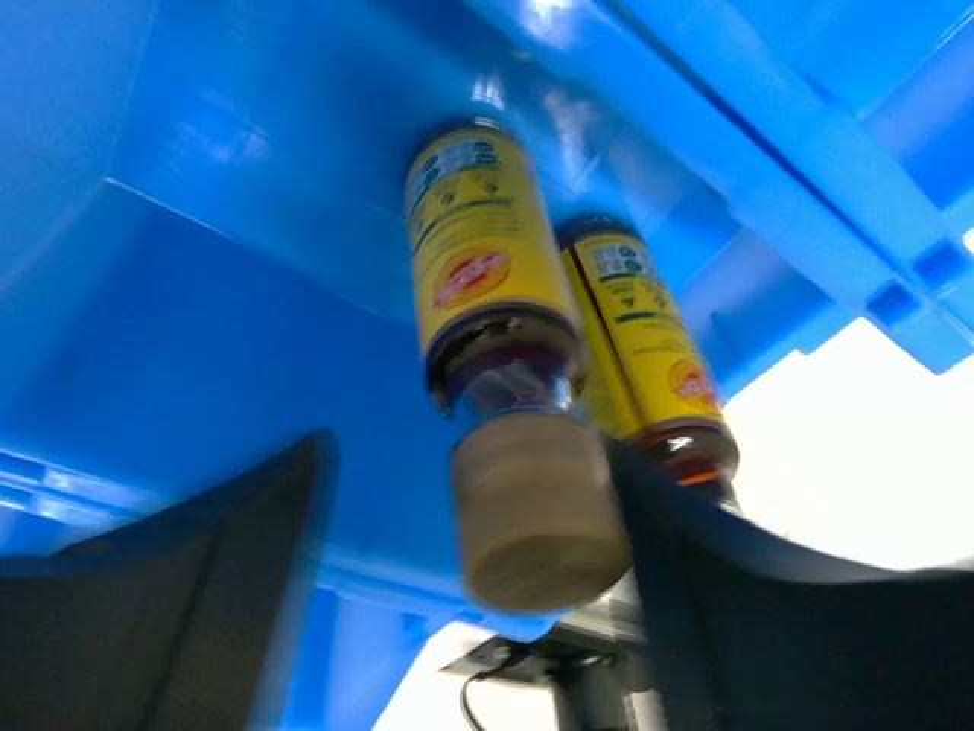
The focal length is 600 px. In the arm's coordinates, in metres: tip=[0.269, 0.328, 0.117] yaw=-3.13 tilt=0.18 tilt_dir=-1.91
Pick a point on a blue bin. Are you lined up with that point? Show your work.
Blue bin: at (204, 153)
Going straight down, the gripper lands at: (455, 241)
Error right in the picture ~ -0.082 m
Error up in the picture ~ 0.037 m
Picture right, in the arm's axes = (cos(yaw), sin(yaw)) = (cos(-3.13), sin(-3.13)) = (-1.000, -0.012)
Picture up, in the arm's axes = (-sin(yaw), cos(yaw)) = (0.012, -1.000)
Move = error right * picture right + error up * picture up = -0.082 * (-1.000, -0.012) + 0.037 * (0.012, -1.000) = (0.082, -0.036) m
Target = tip + move = (0.269, 0.328) + (0.082, -0.036) = (0.351, 0.292) m
Distance to move = sqrt(0.082**2 + (-0.036)**2) = 0.090 m
Lined up (within 0.02 m)? 0.090 >= 0.02, so no
